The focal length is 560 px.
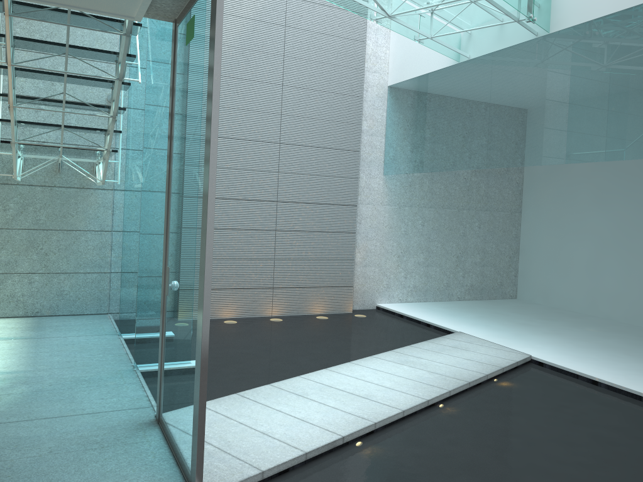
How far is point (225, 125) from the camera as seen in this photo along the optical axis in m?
5.66

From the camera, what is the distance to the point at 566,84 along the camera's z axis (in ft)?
14.3

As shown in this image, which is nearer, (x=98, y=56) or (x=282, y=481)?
(x=282, y=481)

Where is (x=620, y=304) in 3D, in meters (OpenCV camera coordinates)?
(3.43, 0.73, 6.42)

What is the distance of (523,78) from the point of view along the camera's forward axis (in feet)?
15.6

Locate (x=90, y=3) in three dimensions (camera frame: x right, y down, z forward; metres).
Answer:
(-1.04, -1.07, 2.47)

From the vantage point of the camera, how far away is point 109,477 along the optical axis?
2.30 meters

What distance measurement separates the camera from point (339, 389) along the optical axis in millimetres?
3523

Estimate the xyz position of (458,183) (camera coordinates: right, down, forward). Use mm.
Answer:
(1788, -755, 7245)

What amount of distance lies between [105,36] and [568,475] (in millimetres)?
5140

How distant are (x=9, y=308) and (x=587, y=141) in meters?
5.11

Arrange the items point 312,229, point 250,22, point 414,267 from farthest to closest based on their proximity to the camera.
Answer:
point 414,267
point 312,229
point 250,22

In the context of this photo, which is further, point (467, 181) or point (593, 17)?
point (467, 181)

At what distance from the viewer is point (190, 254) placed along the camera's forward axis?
234 cm

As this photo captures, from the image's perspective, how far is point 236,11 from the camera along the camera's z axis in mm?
5607

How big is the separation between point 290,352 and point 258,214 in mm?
1804

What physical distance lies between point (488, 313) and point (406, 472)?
4.27 meters

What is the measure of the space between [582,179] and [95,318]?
578cm

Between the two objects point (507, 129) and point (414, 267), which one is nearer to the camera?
point (507, 129)

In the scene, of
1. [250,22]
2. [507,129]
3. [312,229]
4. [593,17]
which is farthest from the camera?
[312,229]

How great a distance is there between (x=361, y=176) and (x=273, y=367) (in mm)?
3097

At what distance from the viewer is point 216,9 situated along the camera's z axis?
204 cm

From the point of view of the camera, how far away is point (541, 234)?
7.45 meters
